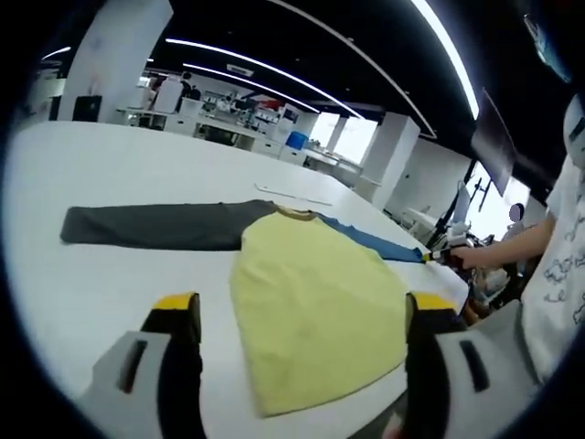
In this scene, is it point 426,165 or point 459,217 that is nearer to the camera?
point 459,217

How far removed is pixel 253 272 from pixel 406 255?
51.9cm

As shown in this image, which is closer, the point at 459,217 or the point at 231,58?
the point at 459,217

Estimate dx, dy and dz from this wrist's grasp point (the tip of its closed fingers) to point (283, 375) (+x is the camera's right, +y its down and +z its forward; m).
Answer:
(-0.013, 0.103, 0.011)

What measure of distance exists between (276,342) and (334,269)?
7.53 inches

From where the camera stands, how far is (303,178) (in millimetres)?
958

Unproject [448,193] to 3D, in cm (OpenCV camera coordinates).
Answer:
(387.7, -53.8, 393.7)

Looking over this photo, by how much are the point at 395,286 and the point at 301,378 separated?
0.30 metres

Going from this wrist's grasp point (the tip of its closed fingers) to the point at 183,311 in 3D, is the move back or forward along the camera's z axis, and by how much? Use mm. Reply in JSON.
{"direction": "back", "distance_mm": 49}

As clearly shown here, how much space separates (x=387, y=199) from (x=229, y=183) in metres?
4.97

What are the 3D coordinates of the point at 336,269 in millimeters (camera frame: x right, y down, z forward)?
(67, 102, 340)

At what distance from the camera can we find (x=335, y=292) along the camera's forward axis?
0.28 meters

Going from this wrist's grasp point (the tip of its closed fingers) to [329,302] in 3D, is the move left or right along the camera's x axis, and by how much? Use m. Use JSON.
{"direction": "right", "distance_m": 0.044}

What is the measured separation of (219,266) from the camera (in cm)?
23.8

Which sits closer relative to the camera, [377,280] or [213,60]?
[377,280]

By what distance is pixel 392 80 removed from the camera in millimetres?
2634

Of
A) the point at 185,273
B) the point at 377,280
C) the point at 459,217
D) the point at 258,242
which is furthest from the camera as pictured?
the point at 459,217

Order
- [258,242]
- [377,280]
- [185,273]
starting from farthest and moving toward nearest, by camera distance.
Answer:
[377,280] → [258,242] → [185,273]

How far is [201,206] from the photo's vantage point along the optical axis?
34.7 cm

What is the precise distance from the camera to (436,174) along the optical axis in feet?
13.98

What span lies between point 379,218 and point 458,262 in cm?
46.1

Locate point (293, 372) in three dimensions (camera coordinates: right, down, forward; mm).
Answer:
(-6, 155, 141)

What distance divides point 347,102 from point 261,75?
3.02 meters

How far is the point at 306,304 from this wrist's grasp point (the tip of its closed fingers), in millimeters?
133

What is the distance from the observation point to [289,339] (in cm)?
17.7

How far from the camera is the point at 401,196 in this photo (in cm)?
509.7

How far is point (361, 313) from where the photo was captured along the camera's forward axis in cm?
25.4
